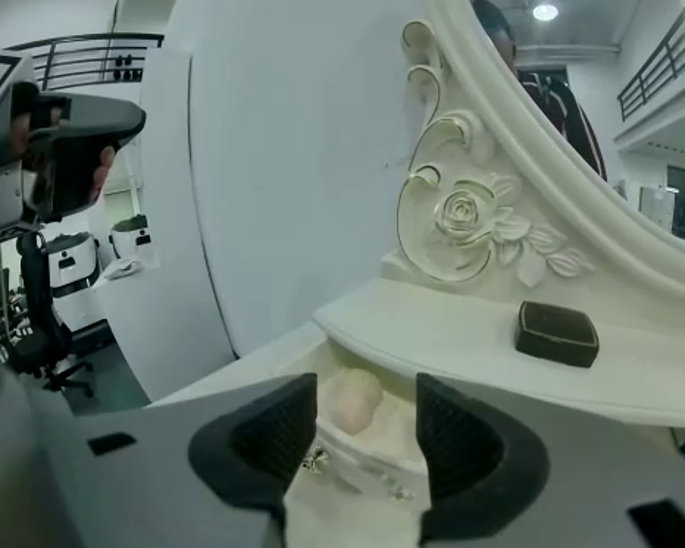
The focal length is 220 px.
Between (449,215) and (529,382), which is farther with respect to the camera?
(449,215)

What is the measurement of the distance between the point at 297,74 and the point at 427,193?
0.366 meters

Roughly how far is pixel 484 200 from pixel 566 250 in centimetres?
9.5

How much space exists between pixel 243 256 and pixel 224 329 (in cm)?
79.0

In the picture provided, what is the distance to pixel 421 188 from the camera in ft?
0.758

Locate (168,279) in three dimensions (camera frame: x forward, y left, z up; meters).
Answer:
(1.041, 0.935, -0.035)

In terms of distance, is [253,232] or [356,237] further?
[253,232]

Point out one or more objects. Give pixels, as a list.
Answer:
- puff (366, 410)

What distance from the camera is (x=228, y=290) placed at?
99.1 cm

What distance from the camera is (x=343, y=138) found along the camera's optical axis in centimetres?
32.2

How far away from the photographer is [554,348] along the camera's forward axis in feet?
0.391

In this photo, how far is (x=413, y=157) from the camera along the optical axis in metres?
0.228

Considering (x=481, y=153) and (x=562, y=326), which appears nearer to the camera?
(x=562, y=326)

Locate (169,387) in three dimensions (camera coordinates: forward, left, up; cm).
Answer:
(108.7, 104.7, -67.6)

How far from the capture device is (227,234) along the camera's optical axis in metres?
0.806

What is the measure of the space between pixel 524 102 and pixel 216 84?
965 mm

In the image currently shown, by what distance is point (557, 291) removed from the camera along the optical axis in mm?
163

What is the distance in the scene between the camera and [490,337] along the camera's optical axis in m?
0.164
